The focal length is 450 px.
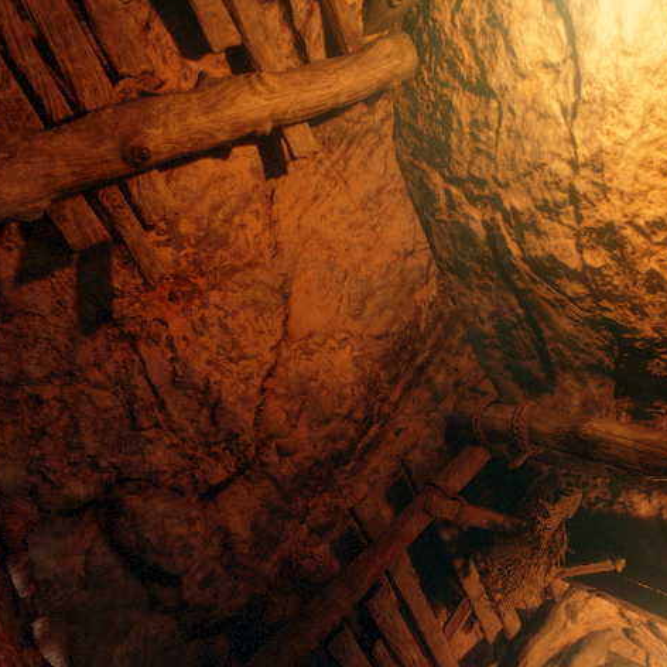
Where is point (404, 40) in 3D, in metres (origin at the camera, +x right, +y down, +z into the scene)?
(0.60, -2.41, 3.97)

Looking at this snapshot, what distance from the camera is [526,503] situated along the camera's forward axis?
194 inches

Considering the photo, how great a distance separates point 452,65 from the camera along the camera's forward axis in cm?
385

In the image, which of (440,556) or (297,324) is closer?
(297,324)

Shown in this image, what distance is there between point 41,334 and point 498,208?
378cm

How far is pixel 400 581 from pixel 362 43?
4732mm

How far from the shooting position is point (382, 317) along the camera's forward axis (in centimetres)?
471

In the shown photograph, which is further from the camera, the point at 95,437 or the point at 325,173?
the point at 325,173

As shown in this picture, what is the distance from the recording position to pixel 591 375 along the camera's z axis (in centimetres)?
424

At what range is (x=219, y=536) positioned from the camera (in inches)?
144

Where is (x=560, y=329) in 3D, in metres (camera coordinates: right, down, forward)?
(2.15, -0.02, 4.25)

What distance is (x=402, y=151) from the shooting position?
473 centimetres

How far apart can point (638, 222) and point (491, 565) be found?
341 centimetres

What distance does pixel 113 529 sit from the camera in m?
3.26

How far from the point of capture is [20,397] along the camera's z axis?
3.12 meters

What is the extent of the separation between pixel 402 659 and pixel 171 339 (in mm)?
3734

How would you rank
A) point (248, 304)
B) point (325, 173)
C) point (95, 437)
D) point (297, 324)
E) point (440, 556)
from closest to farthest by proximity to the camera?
1. point (95, 437)
2. point (248, 304)
3. point (297, 324)
4. point (325, 173)
5. point (440, 556)

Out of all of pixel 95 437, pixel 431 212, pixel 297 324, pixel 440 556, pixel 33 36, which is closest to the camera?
pixel 33 36

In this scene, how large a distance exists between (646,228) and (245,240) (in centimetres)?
302

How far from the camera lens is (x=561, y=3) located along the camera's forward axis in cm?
313

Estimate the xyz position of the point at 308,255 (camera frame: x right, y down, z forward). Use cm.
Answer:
(-23, -72, 438)

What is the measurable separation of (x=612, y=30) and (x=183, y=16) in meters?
2.90
